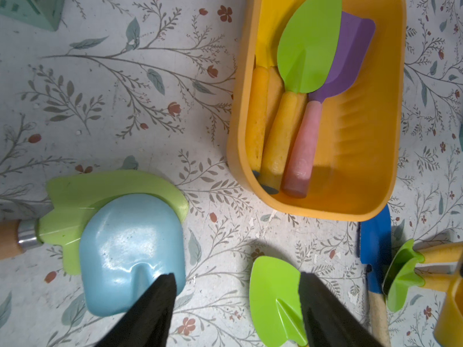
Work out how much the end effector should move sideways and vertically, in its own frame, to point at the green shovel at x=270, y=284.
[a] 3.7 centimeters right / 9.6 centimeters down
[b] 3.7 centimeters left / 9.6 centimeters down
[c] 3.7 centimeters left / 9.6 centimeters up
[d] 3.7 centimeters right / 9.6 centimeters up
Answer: a
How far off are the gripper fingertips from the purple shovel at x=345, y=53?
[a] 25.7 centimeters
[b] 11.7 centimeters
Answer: a
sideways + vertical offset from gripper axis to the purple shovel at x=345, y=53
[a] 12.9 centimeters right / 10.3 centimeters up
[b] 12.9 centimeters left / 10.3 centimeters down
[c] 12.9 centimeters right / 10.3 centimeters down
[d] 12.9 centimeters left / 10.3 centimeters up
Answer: a
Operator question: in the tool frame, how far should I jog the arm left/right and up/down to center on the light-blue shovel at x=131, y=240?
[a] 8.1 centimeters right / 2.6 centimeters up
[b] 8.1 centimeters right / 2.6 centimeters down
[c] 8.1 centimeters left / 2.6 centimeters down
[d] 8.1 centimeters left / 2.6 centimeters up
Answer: c
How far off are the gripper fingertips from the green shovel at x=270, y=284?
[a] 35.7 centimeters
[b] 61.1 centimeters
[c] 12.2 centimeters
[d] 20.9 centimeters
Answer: c
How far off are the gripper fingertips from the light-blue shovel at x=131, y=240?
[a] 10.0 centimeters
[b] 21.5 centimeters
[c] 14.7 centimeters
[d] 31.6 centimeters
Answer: a
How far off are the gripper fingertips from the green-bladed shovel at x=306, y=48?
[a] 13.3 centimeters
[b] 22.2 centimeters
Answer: b
